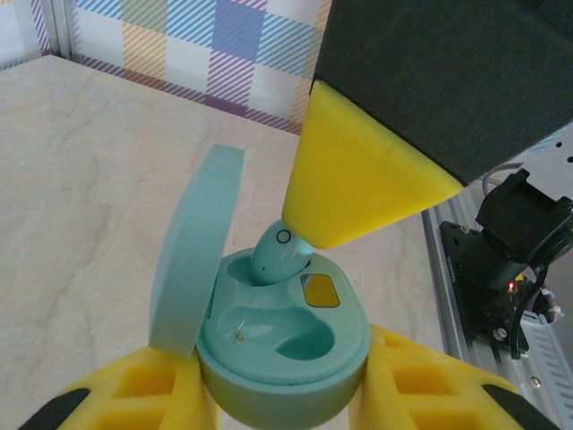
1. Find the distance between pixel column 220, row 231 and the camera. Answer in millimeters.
61 mm
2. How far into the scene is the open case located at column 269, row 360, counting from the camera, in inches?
2.6 in
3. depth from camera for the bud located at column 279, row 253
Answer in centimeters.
9.3 cm
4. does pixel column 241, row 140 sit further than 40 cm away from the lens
Yep
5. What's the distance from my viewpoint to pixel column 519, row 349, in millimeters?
372 mm
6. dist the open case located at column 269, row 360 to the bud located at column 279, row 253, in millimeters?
33 mm
